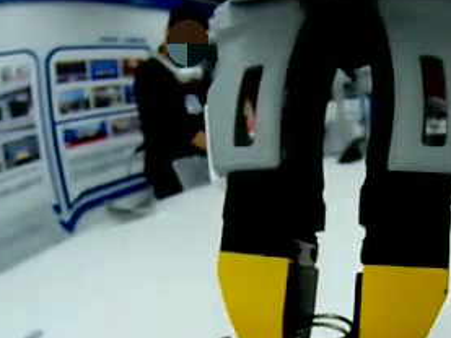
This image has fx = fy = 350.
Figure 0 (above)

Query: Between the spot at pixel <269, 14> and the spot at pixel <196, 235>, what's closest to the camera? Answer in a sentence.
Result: Depth-wise, of the spot at pixel <269, 14> and the spot at pixel <196, 235>, the nearer is the spot at pixel <269, 14>.
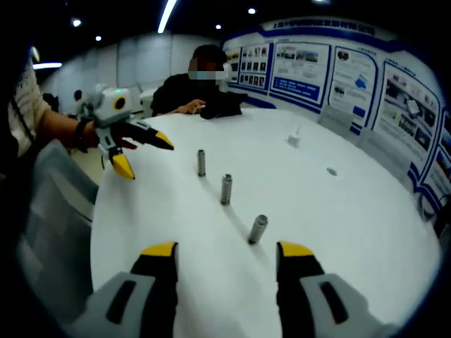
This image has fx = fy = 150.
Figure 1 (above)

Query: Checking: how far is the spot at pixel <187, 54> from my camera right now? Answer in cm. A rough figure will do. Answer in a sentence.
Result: In this image, the depth of the spot at pixel <187, 54> is roughly 317 centimeters.
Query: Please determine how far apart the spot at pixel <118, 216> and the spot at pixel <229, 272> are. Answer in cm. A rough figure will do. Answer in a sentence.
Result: Between the spot at pixel <118, 216> and the spot at pixel <229, 272>, the distance is 20 centimeters.
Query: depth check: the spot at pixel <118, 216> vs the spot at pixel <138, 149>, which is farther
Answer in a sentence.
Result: When the spot at pixel <118, 216> and the spot at pixel <138, 149> are compared by camera distance, the farther is the spot at pixel <138, 149>.
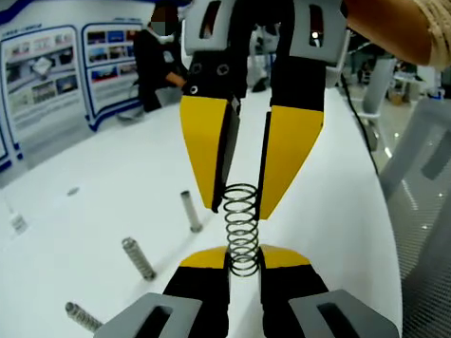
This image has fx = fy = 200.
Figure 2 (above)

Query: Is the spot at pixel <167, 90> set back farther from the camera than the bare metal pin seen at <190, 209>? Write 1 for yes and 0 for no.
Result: 1
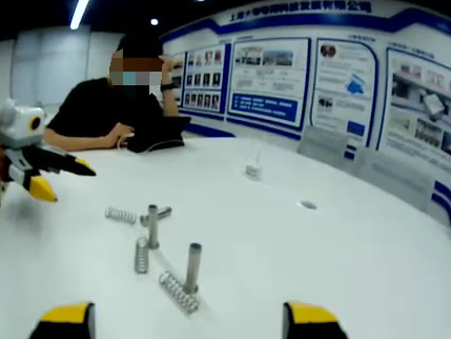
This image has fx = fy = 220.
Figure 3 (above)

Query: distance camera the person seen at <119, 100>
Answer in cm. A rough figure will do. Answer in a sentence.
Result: The person seen at <119, 100> appears at a camera distance of 76 centimeters.
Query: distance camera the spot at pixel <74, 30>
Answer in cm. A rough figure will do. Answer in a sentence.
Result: The range from the camera to the spot at pixel <74, 30> is 295 centimeters.
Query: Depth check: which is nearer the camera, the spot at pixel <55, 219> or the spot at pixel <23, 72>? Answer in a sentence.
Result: Depth-wise, of the spot at pixel <55, 219> and the spot at pixel <23, 72>, the nearer is the spot at pixel <55, 219>.
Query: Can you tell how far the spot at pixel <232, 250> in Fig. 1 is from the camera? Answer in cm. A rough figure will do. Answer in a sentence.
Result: The distance between the lens and the spot at pixel <232, 250> in Fig. 1 is 18 centimeters.
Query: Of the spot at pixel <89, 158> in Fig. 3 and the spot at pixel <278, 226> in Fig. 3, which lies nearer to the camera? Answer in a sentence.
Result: Of the spot at pixel <89, 158> in Fig. 3 and the spot at pixel <278, 226> in Fig. 3, the one in front from the camera's view is the spot at pixel <278, 226> in Fig. 3.
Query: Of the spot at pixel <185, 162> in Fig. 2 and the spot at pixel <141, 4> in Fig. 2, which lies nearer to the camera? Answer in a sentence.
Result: In the comparison between the spot at pixel <185, 162> in Fig. 2 and the spot at pixel <141, 4> in Fig. 2, the closer to the camera is the spot at pixel <185, 162> in Fig. 2.
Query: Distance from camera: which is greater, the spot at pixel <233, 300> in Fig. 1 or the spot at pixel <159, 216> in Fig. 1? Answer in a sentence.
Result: Between the spot at pixel <233, 300> in Fig. 1 and the spot at pixel <159, 216> in Fig. 1, the one lying at greater depth is the spot at pixel <159, 216> in Fig. 1.
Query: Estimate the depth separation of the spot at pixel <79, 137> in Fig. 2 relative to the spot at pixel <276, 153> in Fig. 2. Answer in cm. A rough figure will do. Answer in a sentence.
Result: Behind the spot at pixel <276, 153> in Fig. 2, at a greater camera distance, sits the spot at pixel <79, 137> in Fig. 2, by 81 centimeters.
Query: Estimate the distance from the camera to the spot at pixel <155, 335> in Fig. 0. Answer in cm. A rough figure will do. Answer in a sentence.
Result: The spot at pixel <155, 335> in Fig. 0 has a depth from the camera of 34 centimeters.
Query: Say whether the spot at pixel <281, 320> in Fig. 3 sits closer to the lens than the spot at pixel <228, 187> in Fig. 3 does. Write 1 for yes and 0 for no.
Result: 1
